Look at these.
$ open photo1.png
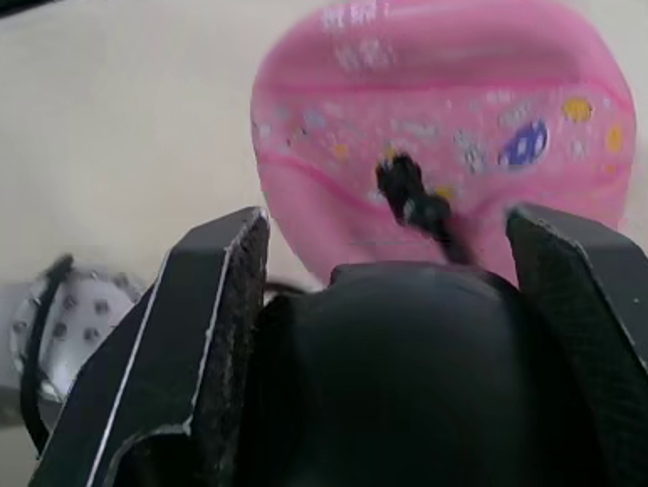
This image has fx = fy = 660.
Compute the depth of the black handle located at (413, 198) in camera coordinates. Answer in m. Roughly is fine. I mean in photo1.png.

0.27

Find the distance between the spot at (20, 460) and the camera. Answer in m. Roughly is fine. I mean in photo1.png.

0.30

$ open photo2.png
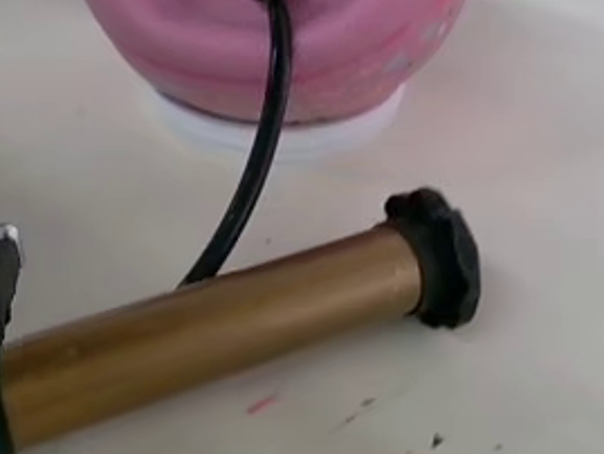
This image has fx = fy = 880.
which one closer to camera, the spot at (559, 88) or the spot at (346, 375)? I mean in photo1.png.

spot at (346, 375)

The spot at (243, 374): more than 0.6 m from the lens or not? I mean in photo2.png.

Nope.

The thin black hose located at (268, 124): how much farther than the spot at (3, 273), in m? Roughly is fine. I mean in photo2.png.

0.18

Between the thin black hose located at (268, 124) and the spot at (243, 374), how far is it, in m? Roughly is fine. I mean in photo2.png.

0.08

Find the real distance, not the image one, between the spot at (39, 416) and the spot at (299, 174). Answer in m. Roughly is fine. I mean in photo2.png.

0.16

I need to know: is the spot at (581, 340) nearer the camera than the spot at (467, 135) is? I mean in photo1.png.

Yep.

